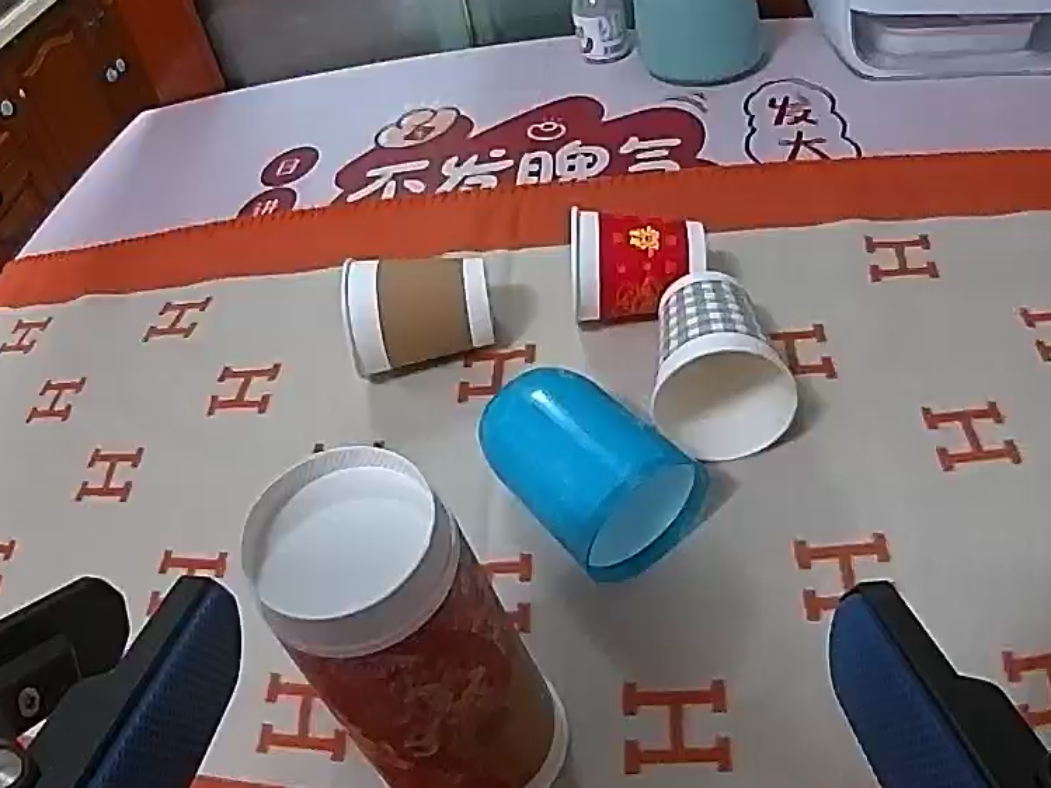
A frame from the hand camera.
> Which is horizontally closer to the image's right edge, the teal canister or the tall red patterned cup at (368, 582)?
the teal canister
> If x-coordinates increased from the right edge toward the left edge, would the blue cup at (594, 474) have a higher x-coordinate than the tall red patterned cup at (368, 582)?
no
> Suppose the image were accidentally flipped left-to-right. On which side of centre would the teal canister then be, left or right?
left
